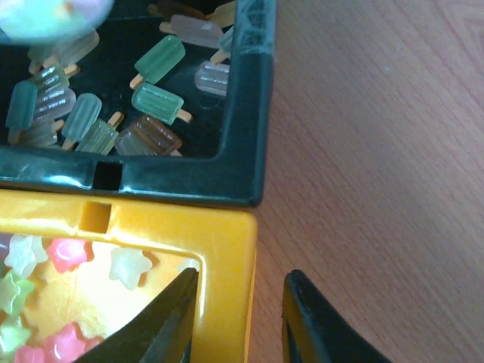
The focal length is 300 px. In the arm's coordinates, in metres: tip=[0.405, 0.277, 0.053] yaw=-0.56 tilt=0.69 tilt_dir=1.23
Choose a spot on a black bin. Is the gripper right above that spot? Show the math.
Black bin: pixel (219, 170)
Spot straight below the gripper: (245, 285)
Gap right in the image: about 0.002 m
Gap up in the image: about 0.027 m
Image right, in the arm's axes = (cos(yaw), sin(yaw)) = (cos(-0.56), sin(-0.56)) = (0.847, -0.531)
Image up, in the arm's axes = (-sin(yaw), cos(yaw)) = (0.531, 0.847)
Move = gap right * image right + gap up * image up = 0.002 * (0.847, -0.531) + 0.027 * (0.531, 0.847) = (0.016, 0.022) m
Goal = tip + move = (0.405, 0.277) + (0.016, 0.022) = (0.421, 0.299) m
Distance to move = sqrt(0.016^2 + 0.022^2) = 0.027 m
Lined up (within 0.02 m)? 0.027 >= 0.02, so no
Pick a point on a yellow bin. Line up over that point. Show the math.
Yellow bin: pixel (170, 234)
Spot straight below the gripper: (245, 285)
Gap right in the image: about -0.009 m
Gap up in the image: about 0.014 m
Image right, in the arm's axes = (cos(yaw), sin(yaw)) = (cos(-0.56), sin(-0.56)) = (0.847, -0.531)
Image up, in the arm's axes = (-sin(yaw), cos(yaw)) = (0.531, 0.847)
Move = gap right * image right + gap up * image up = -0.009 * (0.847, -0.531) + 0.014 * (0.531, 0.847) = (0.000, 0.017) m
Goal = tip + move = (0.405, 0.277) + (0.000, 0.017) = (0.405, 0.294) m
Distance to move = sqrt(0.000^2 + 0.017^2) = 0.017 m
Lined up before moving (within 0.02 m)? 0.017 < 0.02, so yes
